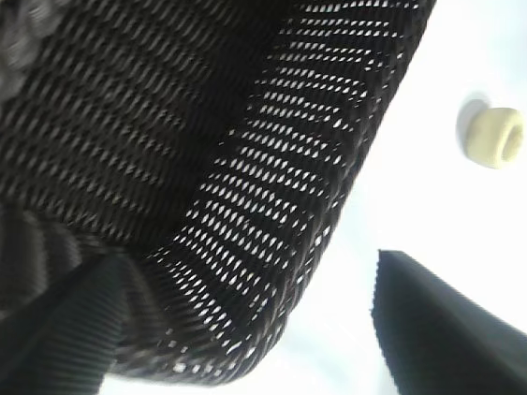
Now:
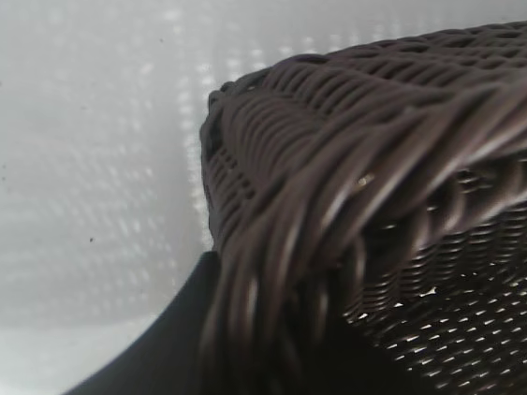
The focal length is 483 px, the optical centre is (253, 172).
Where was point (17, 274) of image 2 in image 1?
out of view
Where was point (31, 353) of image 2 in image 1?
out of view
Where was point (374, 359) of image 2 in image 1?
on the gripper
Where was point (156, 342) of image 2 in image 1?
on the gripper
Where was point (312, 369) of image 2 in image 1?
on the gripper
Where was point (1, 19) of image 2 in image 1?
out of view
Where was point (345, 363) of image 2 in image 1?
on the gripper
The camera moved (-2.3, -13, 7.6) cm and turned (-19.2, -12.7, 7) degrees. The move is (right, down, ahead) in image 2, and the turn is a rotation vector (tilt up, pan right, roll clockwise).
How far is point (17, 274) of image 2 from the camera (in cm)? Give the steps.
Match in image 1: out of view, so can't triangulate
Estimated depth ≈ 16.5 cm
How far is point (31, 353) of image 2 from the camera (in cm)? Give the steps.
Match in image 1: out of view, so can't triangulate
Estimated depth ≈ 18.0 cm
